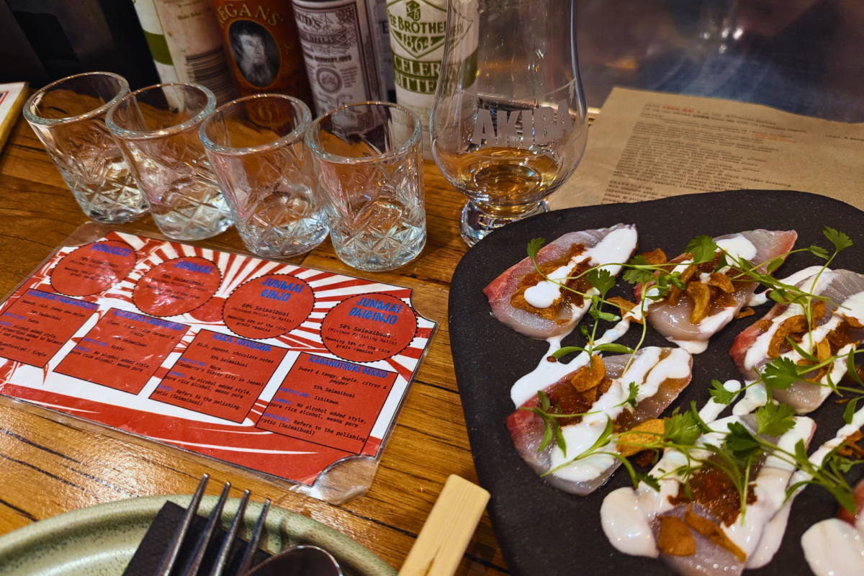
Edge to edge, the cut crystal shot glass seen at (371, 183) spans 4 centimetres.
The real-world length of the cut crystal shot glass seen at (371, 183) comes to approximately 7 centimetres.
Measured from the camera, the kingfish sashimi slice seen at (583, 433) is 21 centimetres away.
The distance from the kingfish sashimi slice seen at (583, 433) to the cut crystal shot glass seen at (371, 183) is 12 centimetres.
